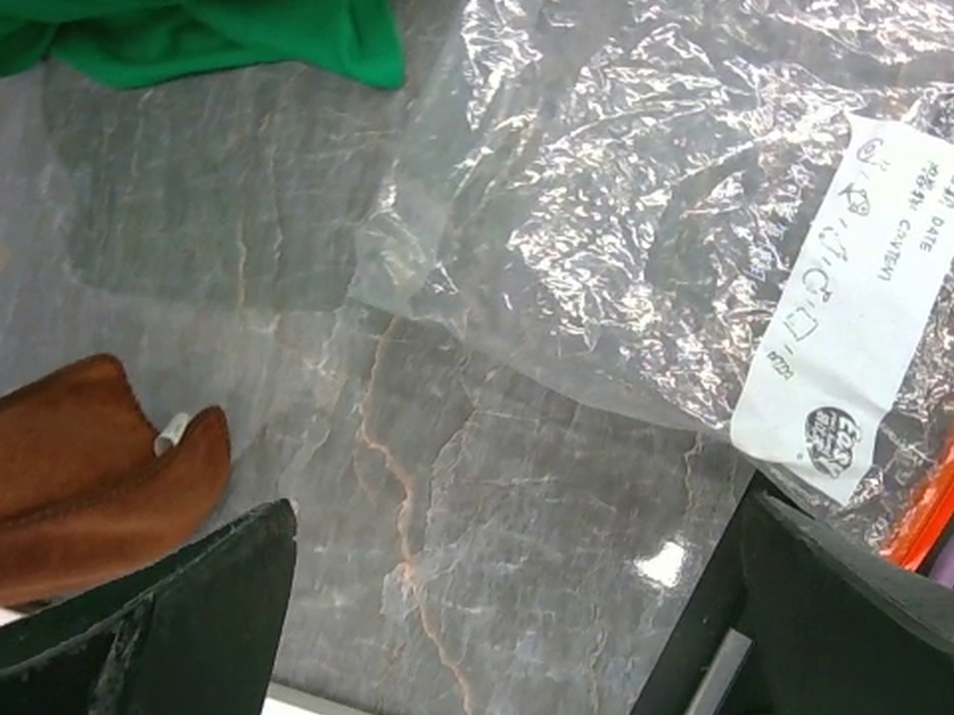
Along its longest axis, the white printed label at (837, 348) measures 5.2 inches.
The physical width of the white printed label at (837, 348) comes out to 2.0 inches.
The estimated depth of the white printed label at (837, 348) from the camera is 10.8 inches.
